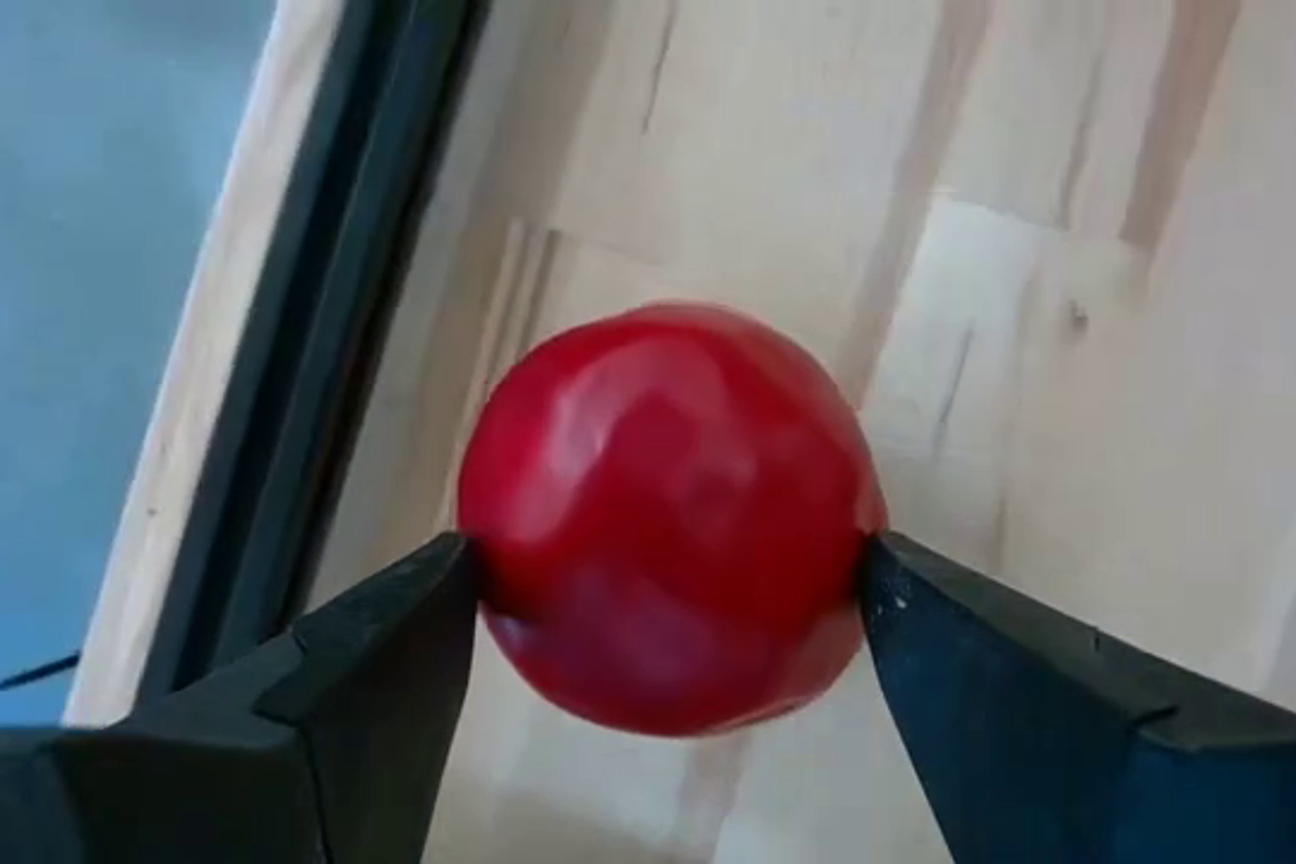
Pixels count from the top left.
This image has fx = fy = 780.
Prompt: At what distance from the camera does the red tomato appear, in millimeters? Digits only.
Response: 97

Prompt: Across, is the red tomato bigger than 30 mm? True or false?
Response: true

